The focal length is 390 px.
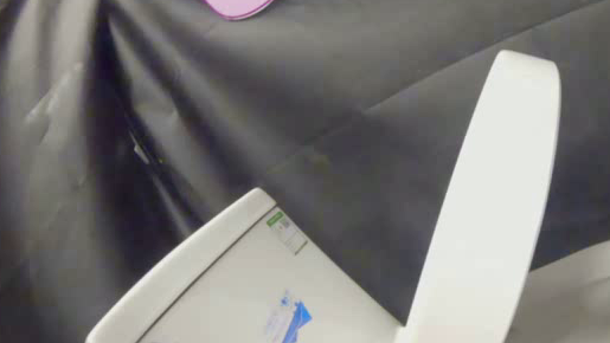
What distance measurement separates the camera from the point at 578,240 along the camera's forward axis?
54.3cm

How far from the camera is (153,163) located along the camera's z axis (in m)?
0.841

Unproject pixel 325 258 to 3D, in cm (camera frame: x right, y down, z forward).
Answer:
(2.3, 12.9, 50.6)

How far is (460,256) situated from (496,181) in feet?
0.107

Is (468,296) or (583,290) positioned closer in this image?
(468,296)

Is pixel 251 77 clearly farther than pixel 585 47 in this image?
Yes

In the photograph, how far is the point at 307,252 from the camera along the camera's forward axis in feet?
1.629

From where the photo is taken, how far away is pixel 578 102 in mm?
474

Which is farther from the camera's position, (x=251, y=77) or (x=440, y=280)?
(x=251, y=77)

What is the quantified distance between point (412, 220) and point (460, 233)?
61.0 cm

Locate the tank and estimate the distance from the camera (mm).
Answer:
(238,331), 369 mm

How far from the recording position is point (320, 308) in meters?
0.449

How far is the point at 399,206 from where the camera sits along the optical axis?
2.325 ft

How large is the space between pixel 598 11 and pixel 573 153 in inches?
10.72

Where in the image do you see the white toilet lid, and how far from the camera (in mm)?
[490, 214], 118 mm

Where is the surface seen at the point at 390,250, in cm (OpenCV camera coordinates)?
(16.9, 18.2, 75.9)

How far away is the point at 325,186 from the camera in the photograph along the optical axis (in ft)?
2.559

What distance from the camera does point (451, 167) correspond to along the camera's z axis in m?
0.626

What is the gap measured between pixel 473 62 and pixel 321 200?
0.425m
